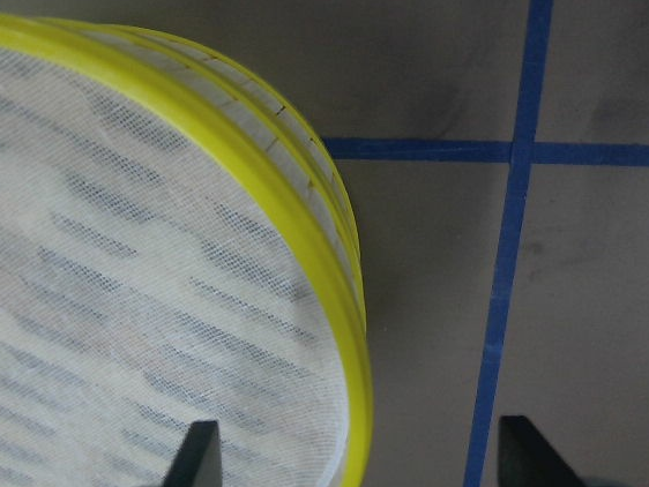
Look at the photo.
Of point column 116, row 351 and point column 435, row 177, the one sitting further away is point column 435, row 177.
As the crow flies, point column 60, row 426 to point column 165, row 248 is 3.4 inches.
The distance between the camera and point column 446, row 414 comes out to 11.9 inches.
Measured in 3D, the distance from point column 549, row 83 to point column 116, row 351 is 8.4 inches.
